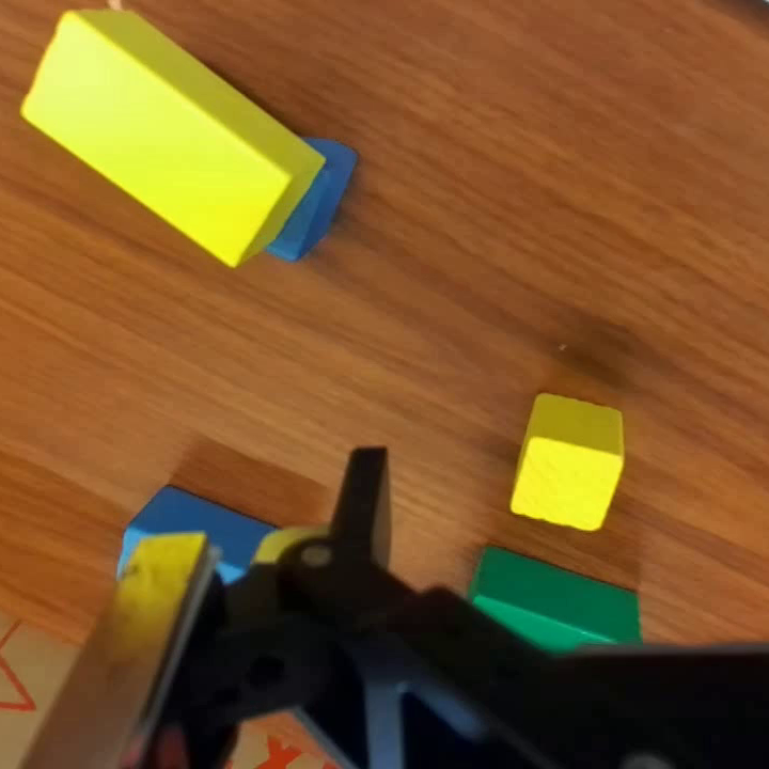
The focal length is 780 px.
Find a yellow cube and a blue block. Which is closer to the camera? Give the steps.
Yellow cube: pixel (127, 99), depth ~ 18.4 cm
Blue block: pixel (313, 217), depth ~ 21.8 cm
Comparison: 18.4 < 21.8
Closer to the camera: yellow cube
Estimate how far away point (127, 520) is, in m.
0.31
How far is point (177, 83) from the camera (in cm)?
18.3
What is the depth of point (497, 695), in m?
0.08
